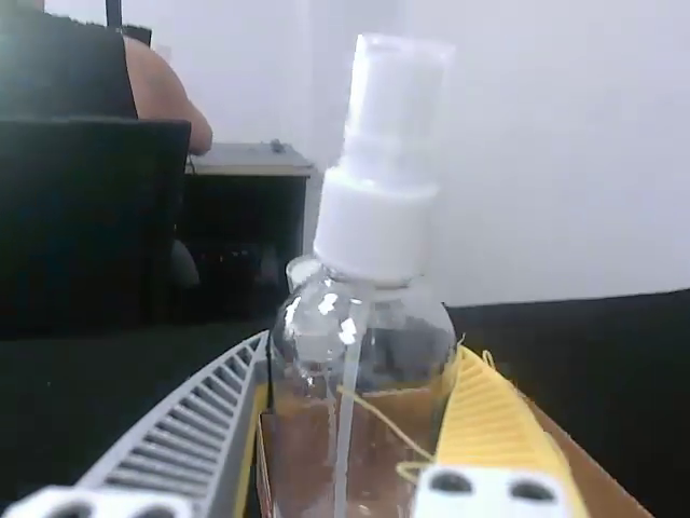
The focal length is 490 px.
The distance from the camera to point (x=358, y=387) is 10 cm.
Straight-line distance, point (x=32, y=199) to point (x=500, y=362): 54 cm.
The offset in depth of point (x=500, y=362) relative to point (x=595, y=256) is -34 cm.
